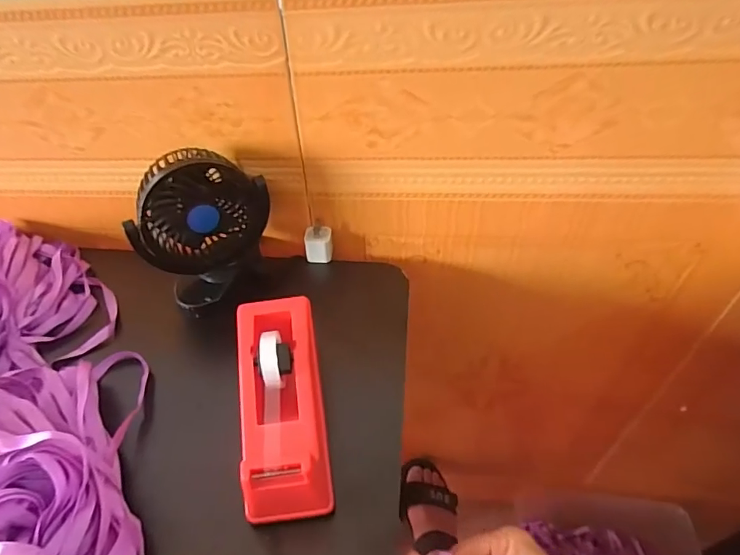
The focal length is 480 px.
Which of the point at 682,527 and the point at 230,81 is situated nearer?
the point at 230,81

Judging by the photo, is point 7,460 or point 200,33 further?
point 200,33

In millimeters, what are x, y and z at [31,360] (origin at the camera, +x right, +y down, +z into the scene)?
(-309, 76, 414)

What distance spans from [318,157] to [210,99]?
10.8 cm

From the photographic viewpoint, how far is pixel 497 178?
1.486 ft

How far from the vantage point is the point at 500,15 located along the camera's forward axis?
1.162ft

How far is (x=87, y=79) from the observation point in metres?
0.404

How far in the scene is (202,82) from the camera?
401 mm

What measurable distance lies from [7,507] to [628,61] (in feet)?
1.720

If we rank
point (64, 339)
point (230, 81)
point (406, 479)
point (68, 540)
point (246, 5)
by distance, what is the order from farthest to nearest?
point (406, 479) → point (64, 339) → point (230, 81) → point (246, 5) → point (68, 540)

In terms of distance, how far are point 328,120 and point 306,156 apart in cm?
4.3

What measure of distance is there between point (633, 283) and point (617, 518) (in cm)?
62.7

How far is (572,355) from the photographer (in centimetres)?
66.0

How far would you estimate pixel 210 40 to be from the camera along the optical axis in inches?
14.72

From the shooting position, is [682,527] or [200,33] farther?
[682,527]

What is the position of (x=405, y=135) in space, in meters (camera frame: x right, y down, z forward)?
(0.030, -0.126, 0.425)

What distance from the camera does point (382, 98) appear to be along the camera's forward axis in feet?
1.314

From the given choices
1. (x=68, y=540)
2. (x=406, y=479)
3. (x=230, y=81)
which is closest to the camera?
(x=68, y=540)

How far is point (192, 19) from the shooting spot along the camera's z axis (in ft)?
1.188

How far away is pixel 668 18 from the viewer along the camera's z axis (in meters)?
0.352

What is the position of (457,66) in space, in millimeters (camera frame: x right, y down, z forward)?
(67, -165, 381)

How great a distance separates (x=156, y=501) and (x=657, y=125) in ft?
1.645

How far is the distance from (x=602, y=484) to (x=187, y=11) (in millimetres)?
968
